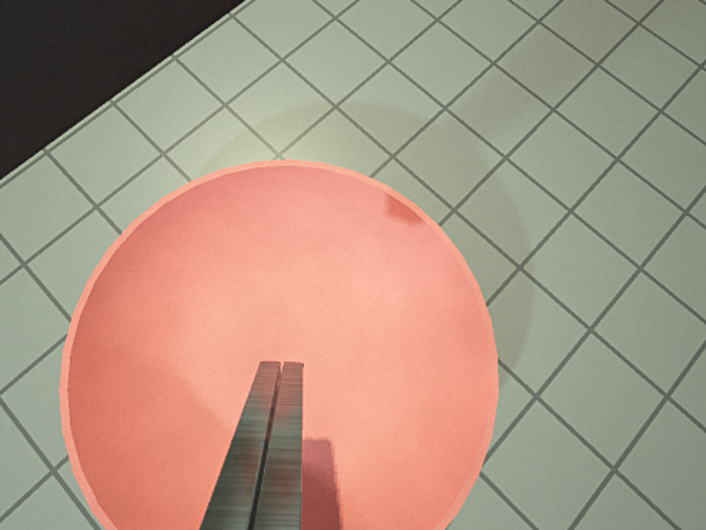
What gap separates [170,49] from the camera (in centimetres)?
60.6

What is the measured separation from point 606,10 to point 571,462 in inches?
10.32

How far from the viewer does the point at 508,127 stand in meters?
0.223

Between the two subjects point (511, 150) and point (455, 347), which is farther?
point (511, 150)

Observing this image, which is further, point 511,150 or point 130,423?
point 511,150

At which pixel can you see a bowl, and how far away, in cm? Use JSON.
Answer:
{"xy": [283, 297], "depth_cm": 18.3}

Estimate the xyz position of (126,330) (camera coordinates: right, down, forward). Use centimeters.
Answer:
(-9.9, 2.9, 16.0)

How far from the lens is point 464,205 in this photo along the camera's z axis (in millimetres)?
209

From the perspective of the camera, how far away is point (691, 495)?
18.1 centimetres

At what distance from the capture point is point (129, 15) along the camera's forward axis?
51.8 cm

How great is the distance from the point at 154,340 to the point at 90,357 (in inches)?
1.00

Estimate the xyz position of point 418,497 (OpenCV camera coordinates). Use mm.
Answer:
(25, 90, 150)

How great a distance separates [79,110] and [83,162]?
0.484 metres

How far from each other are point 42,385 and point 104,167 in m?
0.111

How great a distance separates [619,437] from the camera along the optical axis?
7.26 inches

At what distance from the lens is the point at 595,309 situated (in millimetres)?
200

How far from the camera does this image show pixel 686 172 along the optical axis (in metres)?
0.225
